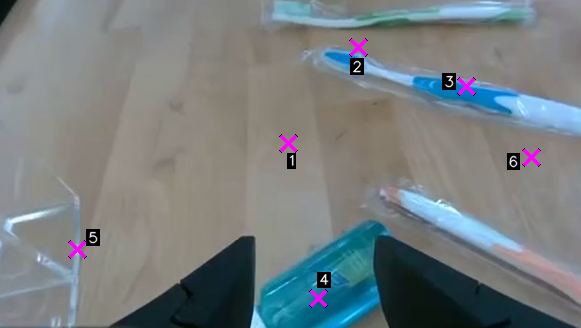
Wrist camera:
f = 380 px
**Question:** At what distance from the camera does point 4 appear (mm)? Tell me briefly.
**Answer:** About 156 millimeters.

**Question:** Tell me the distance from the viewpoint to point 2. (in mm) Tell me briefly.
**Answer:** Around 280 millimeters.

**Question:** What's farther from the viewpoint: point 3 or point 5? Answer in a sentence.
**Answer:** Point 3 is more distant.

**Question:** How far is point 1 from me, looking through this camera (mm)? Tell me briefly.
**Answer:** Maybe 234 millimeters.

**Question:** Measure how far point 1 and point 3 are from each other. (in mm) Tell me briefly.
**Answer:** 116 millimeters or so.

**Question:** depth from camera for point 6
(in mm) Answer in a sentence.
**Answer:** Point 6 sits about 209 millimeters away.

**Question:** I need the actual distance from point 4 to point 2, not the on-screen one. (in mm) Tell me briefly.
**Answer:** Around 192 millimeters, point to point.

